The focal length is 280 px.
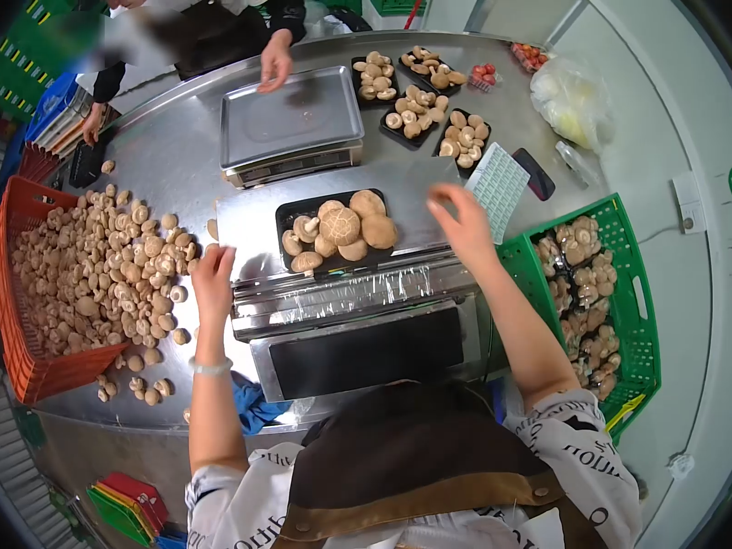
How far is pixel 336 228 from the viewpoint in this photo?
407 millimetres

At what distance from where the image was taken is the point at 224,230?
0.462 meters

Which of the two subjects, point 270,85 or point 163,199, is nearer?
point 270,85

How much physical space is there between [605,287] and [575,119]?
1.403 feet

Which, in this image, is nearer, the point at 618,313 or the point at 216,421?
the point at 216,421

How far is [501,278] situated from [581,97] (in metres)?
0.585

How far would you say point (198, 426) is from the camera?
0.293 metres

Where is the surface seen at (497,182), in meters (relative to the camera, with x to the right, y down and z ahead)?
(0.330, -0.231, 0.626)

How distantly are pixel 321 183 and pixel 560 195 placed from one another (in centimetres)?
72.0

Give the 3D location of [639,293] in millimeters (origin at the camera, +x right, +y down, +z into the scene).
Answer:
(629, 44, 414)

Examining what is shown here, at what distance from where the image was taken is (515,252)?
509 millimetres

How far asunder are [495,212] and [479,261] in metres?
0.354

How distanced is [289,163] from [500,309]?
50.6 centimetres

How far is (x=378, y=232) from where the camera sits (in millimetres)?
424

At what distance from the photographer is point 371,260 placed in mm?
472

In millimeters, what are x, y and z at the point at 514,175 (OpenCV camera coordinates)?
(388, -258, 630)

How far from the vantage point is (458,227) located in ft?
1.173

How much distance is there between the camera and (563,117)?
53.1 centimetres

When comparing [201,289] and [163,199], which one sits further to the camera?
[163,199]

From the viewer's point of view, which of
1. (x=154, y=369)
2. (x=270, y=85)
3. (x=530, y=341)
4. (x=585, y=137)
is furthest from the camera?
(x=154, y=369)

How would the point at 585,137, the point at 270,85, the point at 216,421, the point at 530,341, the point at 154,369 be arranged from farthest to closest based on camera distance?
the point at 154,369 → the point at 585,137 → the point at 270,85 → the point at 530,341 → the point at 216,421

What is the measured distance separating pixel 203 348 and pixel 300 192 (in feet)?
0.995

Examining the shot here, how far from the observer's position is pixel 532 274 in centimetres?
47.8
